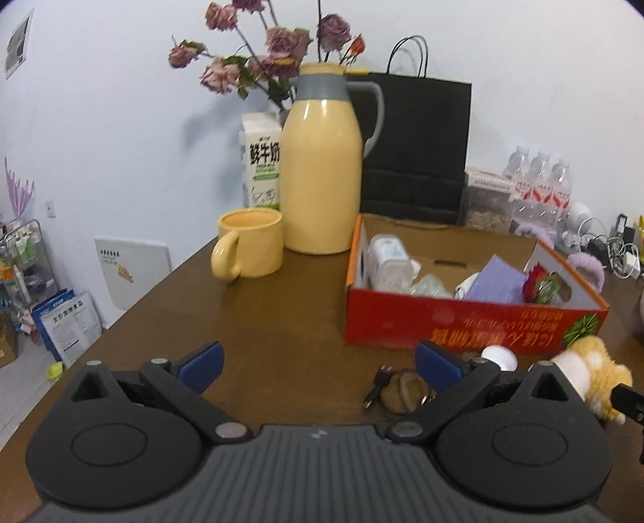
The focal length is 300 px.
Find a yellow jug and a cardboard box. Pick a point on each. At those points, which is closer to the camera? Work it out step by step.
Yellow jug: pixel (320, 147), depth ~ 42.6 cm
Cardboard box: pixel (448, 251), depth ~ 47.2 cm
Compare the depths: 42.6 < 47.2
Closer to the camera: yellow jug
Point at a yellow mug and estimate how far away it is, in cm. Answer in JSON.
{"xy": [249, 248], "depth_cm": 40.6}
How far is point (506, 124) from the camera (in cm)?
54.4
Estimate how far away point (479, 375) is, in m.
0.082
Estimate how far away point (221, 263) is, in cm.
36.5
